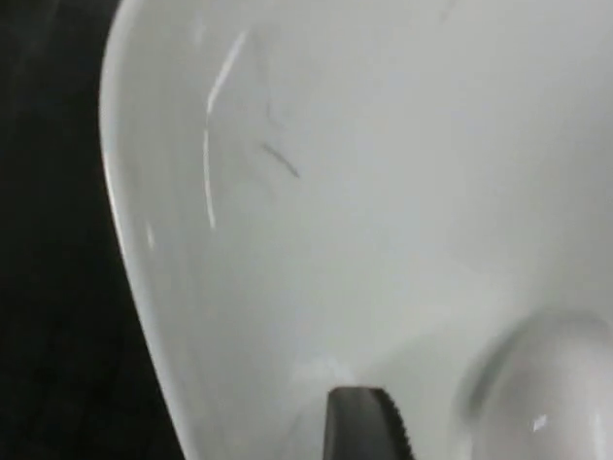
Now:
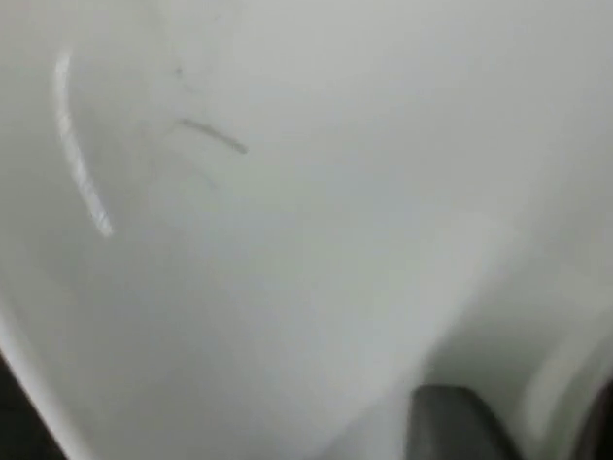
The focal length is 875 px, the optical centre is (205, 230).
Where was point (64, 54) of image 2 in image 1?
[192, 103]
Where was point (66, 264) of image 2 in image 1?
[166, 240]
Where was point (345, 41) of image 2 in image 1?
[375, 130]
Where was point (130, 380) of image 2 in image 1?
[193, 329]
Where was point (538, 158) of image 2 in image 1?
[494, 235]
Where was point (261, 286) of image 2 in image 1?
[291, 284]
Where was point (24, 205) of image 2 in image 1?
[147, 196]
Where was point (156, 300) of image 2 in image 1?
[220, 277]
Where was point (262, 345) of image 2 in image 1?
[285, 324]
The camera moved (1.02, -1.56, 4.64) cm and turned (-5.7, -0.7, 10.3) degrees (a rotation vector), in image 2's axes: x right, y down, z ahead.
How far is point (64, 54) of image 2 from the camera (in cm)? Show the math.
Match in image 1: (192, 103)
Lens distortion: small
Without the rotation = (192, 103) rotated by (5.7, 0.7, -10.3) degrees = (172, 17)
Parallax in x = 172 − 64 = 108 px
Pixels from centre = 172 − 205 = -33 px
Depth = (focal length × move right − pixels from centre × move ahead) / parallax = (875 × 1.02 − (-33) × 4.64) / 108 = (892.5 − (-153.12)) / 108 = 1045.62 / 108 = 9.7 cm
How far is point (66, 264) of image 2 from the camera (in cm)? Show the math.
Match in image 1: (166, 240)
Lens distortion: small
Without the rotation = (166, 240) rotated by (5.7, 0.7, -10.3) degrees = (171, 159)
Parallax in x = 171 − 66 = 105 px
Pixels from centre = 171 − 205 = -34 px
Depth = (focal length × move right − pixels from centre × move ahead) / parallax = (875 × 1.02 − (-34) × 4.64) / 105 = (892.5 − (-157.76)) / 105 = 1050.26 / 105 = 10.0 cm
